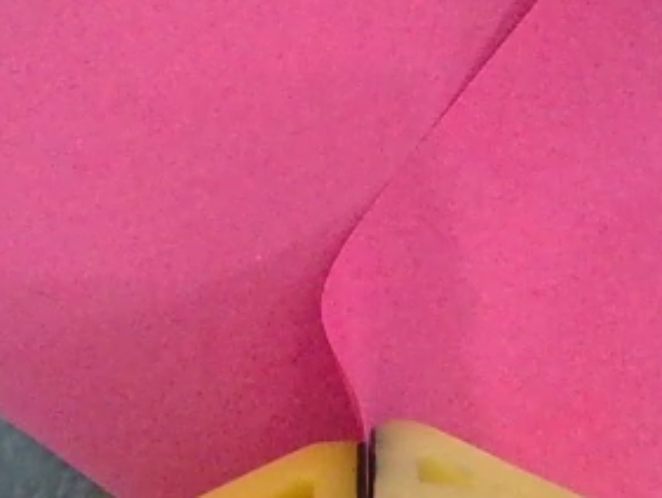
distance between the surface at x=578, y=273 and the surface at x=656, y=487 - 2.4 cm
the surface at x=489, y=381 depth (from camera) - 9.8 cm
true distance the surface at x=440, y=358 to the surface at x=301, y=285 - 1.6 cm
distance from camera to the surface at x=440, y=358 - 9.8 cm
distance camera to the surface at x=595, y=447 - 10.0 cm
